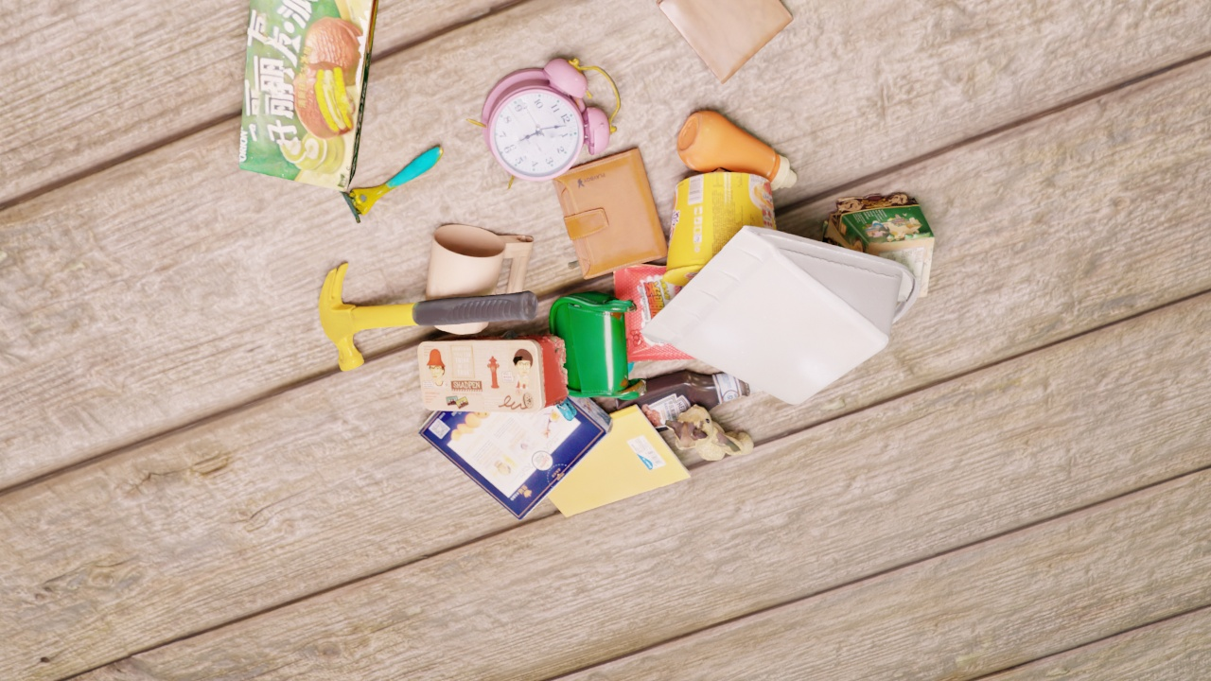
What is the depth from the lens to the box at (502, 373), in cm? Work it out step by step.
Edge pixels: (419, 379), (566, 371)
Actual span across the view ≈ 17.5 cm
Span in pixels = √((566 - 419)² + (379 - 371)²) = 147 px
Focal length ≈ 870 px
Depth = focal length · actual span / span in pixels = 870 · 17.5 / 147 = 103.6 cm
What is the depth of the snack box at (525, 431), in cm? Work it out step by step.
Edge pixels: (420, 428), (610, 428)
Actual span across the view ≈ 24.4 cm
Span in pixels = 610 - 420 = 190 px
Depth = focal length · actual span / span in pixels = 870 · 24.4 / 190 = 111.7 cm
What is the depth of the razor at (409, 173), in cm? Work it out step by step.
Edge pixels: (345, 201), (443, 152)
Actual span across the view ≈ 12.2 cm
Span in pixels = √((443 - 345)² + (201 - 152)²) = 110 px
Depth = focal length · actual span / span in pixels = 870 · 12.2 / 110 = 96.5 cm
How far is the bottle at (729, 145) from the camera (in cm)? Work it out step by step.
Edge pixels: (687, 118), (792, 186)
Actual span across the view ≈ 14.3 cm
Span in pixels = √((792 - 687)² + (186 - 118)²) = 125 px
Depth = focal length · actual span / span in pixels = 870 · 14.3 / 125 = 99.5 cm
